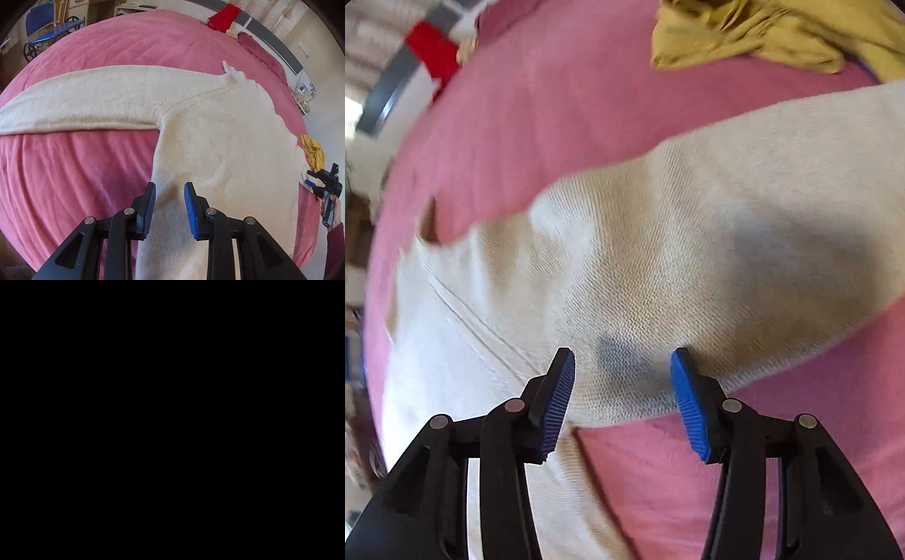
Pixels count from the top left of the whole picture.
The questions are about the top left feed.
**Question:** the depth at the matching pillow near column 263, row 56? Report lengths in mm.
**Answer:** 850 mm.

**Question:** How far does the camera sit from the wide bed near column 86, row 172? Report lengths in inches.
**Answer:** 6 in.

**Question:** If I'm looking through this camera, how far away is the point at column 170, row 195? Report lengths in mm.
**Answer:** 167 mm.

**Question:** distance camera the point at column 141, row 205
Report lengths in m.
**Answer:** 0.08 m.

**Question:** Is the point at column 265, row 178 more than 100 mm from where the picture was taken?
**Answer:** Yes.

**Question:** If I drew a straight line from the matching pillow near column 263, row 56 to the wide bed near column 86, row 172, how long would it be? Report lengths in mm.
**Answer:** 1618 mm.

